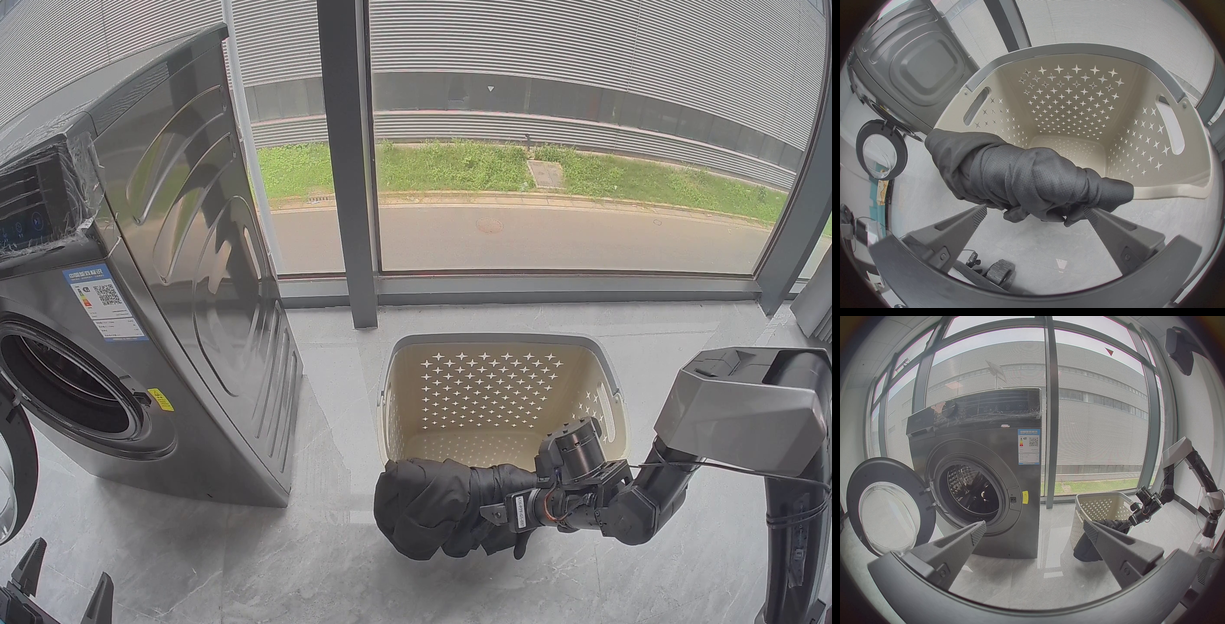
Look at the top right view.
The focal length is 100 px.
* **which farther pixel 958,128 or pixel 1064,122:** pixel 1064,122
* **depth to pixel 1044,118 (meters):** 0.365
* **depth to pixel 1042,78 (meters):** 0.224
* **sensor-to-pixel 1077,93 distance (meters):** 0.232
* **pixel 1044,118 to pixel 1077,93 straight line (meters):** 0.154
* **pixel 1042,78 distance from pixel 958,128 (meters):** 0.224
